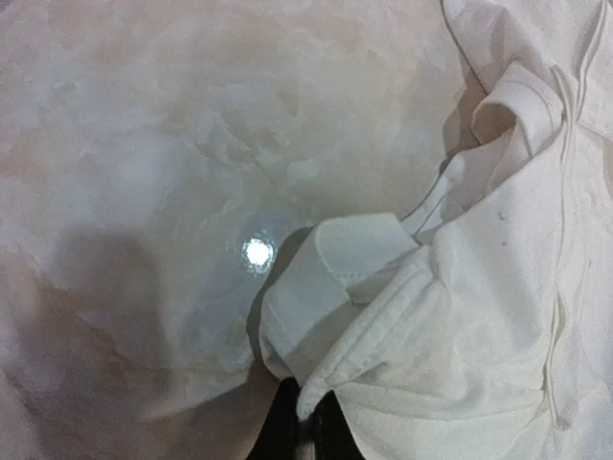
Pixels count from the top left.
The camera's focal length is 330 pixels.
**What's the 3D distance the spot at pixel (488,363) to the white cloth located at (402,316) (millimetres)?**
46 mm

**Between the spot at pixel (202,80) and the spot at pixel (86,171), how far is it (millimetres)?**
51 mm

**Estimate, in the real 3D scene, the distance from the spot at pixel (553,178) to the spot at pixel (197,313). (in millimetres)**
139 mm

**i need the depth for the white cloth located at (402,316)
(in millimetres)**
103 mm

